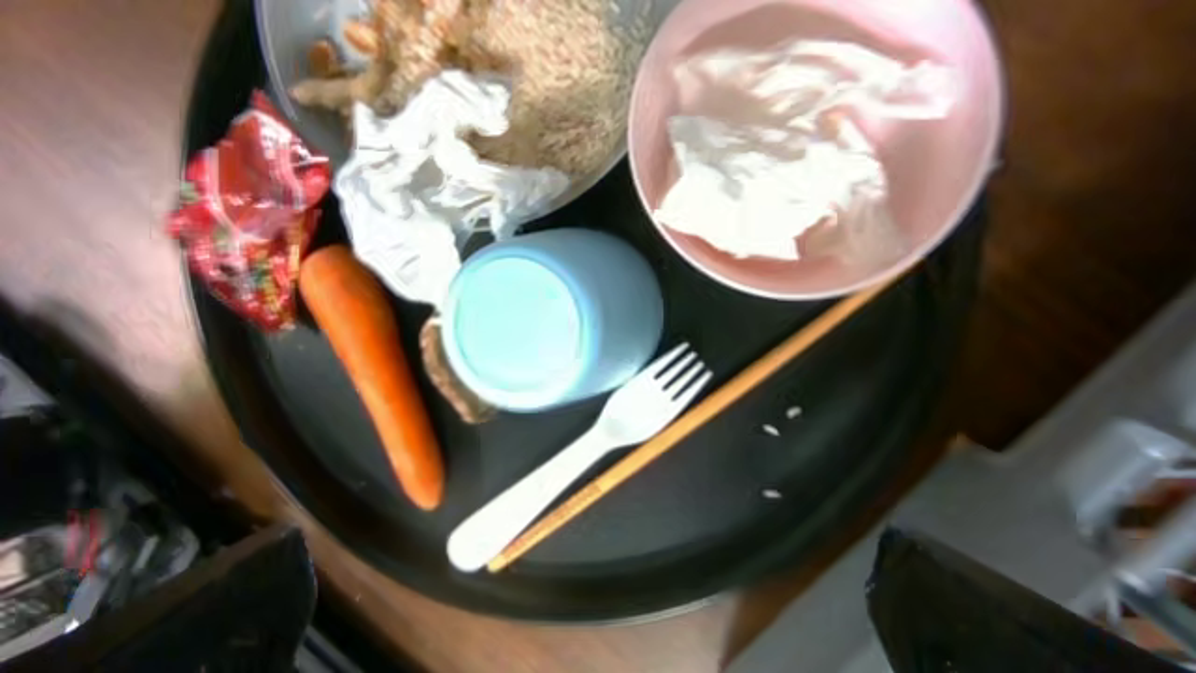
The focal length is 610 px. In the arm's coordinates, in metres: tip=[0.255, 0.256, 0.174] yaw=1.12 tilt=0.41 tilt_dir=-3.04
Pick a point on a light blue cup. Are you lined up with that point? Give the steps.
Light blue cup: pixel (554, 307)
Going straight down, the gripper lands at: (684, 380)
Gap right in the picture ≈ -0.037 m
Gap up in the picture ≈ 0.034 m
Picture right, in the arm's axes = (cos(yaw), sin(yaw)) = (cos(1.12), sin(1.12)) = (0.436, 0.900)
Picture up, in the arm's axes = (-sin(yaw), cos(yaw)) = (-0.900, 0.436)
Move = gap right × picture right + gap up × picture up = -0.037 × (0.436, 0.900) + 0.034 × (-0.900, 0.436) = (-0.047, -0.018) m
Goal = tip + move = (0.255, 0.256) + (-0.047, -0.018) = (0.208, 0.238) m
Length of the move = √((-0.047)² + (-0.018)²) = 0.050 m
Lined up (within 0.02 m)? 0.050 ≥ 0.02, so no
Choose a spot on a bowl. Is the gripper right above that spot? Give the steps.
Bowl: pixel (937, 152)
Going straight down, the gripper lands at: (684, 380)
Gap right in the picture ≈ 0.089 m
Gap up in the picture ≈ 0.090 m
Picture right, in the arm's axes = (cos(yaw), sin(yaw)) = (cos(1.12), sin(1.12)) = (0.436, 0.900)
Picture up, in the arm's axes = (-sin(yaw), cos(yaw)) = (-0.900, 0.436)
Move = gap right × picture right + gap up × picture up = 0.089 × (0.436, 0.900) + 0.090 × (-0.900, 0.436) = (-0.042, 0.119) m
Goal = tip + move = (0.255, 0.256) + (-0.042, 0.119) = (0.213, 0.375) m
Length of the move = √((-0.042)² + 0.119²) = 0.126 m
Lined up (within 0.02 m)? 0.126 ≥ 0.02, so no
